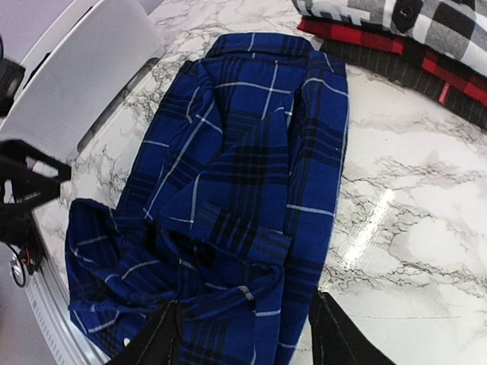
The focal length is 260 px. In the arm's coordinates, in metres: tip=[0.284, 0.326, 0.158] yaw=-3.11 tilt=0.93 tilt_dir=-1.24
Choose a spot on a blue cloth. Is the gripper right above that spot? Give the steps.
Blue cloth: pixel (218, 227)
Where the gripper would land: (294, 298)
Offset right in the image ≈ -0.061 m
Offset up in the image ≈ 0.065 m
Image right, in the arm's axes = (cos(yaw), sin(yaw)) = (cos(-3.11), sin(-3.11)) = (-1.000, -0.032)
Image up, in the arm's axes = (-sin(yaw), cos(yaw)) = (0.032, -1.000)
Move = offset right × image right + offset up × image up = -0.061 × (-1.000, -0.032) + 0.065 × (0.032, -1.000) = (0.063, -0.063) m
Goal = tip + move = (0.284, 0.326) + (0.063, -0.063) = (0.347, 0.263) m
Distance to move = √(0.063² + (-0.063)²) = 0.089 m
Lined up (within 0.02 m)? 0.089 ≥ 0.02, so no
